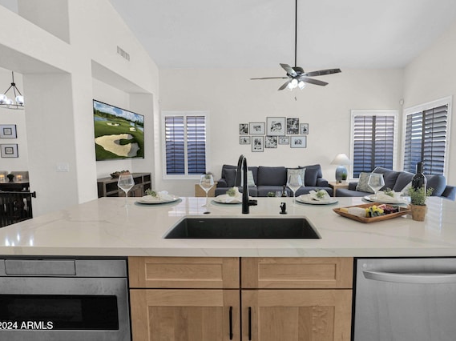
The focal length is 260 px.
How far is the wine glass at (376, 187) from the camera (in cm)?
160.3
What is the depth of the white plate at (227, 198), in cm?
168.4
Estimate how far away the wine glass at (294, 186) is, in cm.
153.2
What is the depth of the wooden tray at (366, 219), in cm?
130.9
